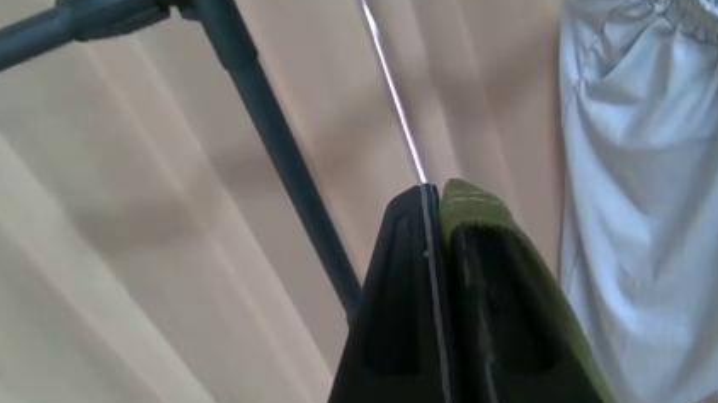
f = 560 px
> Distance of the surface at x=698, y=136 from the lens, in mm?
Close to 452mm.
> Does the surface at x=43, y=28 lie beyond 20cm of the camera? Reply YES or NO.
YES
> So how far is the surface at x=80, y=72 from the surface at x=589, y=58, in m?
0.477m or so.
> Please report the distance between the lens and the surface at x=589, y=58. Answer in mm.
541mm.
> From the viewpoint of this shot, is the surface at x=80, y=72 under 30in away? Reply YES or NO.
YES
